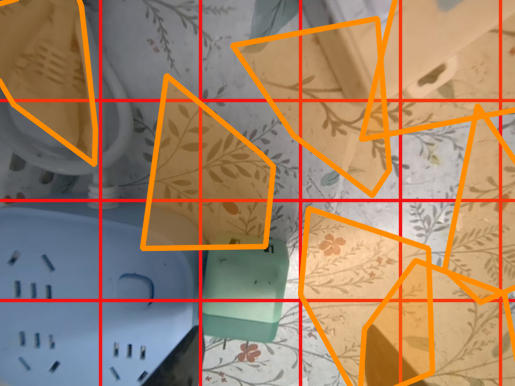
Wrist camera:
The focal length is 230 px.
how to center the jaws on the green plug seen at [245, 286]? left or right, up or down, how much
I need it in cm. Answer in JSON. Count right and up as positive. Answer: {"right_cm": -1.7, "up_cm": 0.4}
